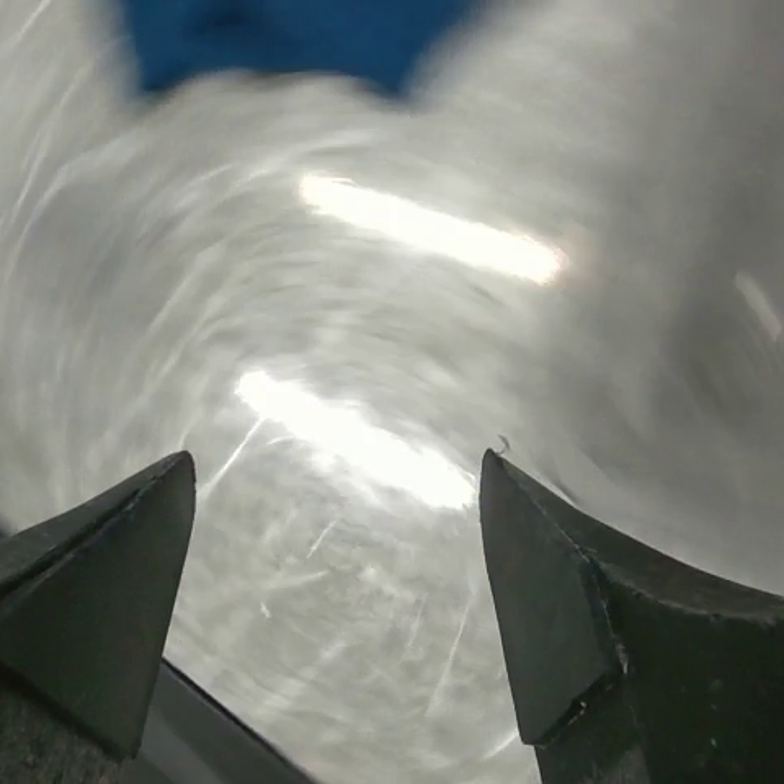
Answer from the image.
how far do the fingers have to go forward to get to the navy cloth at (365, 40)
Answer:
28.2 centimetres.
Please check if the fingers are aligned to the navy cloth within 4 centimetres. (yes/no)
Answer:
Yes.
